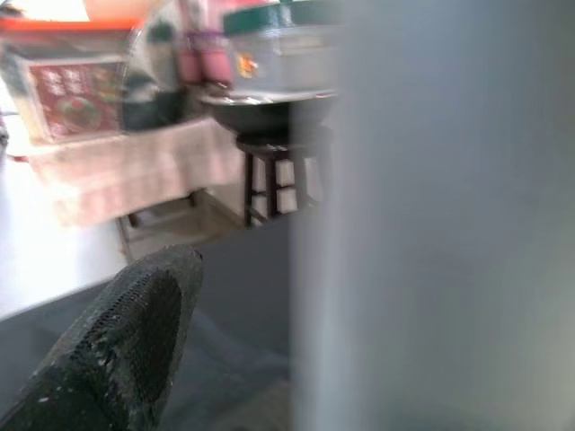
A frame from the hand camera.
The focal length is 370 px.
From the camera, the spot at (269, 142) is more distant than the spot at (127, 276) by 82.6 centimeters.
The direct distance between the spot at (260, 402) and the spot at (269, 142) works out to 72.3 centimeters.
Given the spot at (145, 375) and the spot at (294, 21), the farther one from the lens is the spot at (294, 21).
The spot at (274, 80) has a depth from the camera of 85.7 centimeters.
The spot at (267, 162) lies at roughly 88.9 centimeters from the camera.
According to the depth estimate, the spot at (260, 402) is 24.6 centimeters from the camera.
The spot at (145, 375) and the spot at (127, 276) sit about 2.0 centimeters from each other.
